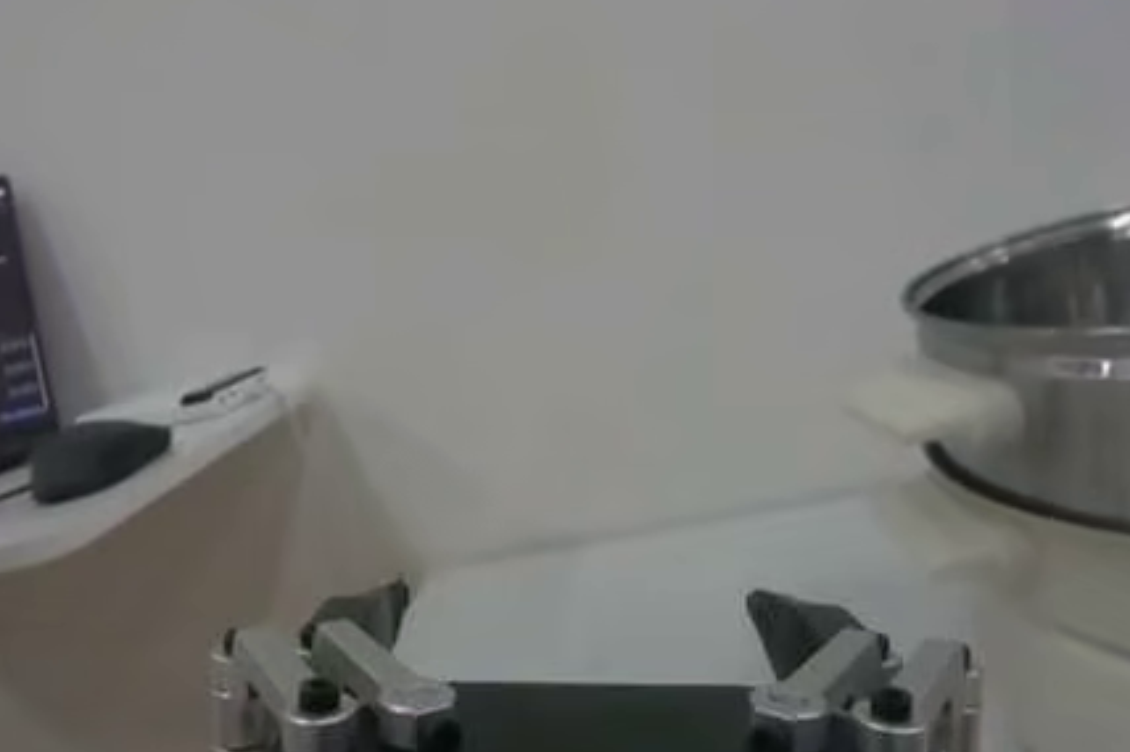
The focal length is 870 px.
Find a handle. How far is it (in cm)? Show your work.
Pixel: (928, 405)
Edges: (846, 402), (1017, 402)
Apparent span = 1017 - 846 = 171 px
True span: about 6.9 cm
Depth = focal length * true span / apparent span = 870 * 6.9 / 171 = 35.1 cm
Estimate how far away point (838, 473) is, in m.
0.734
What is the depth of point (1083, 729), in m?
0.353
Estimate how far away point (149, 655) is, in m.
0.913
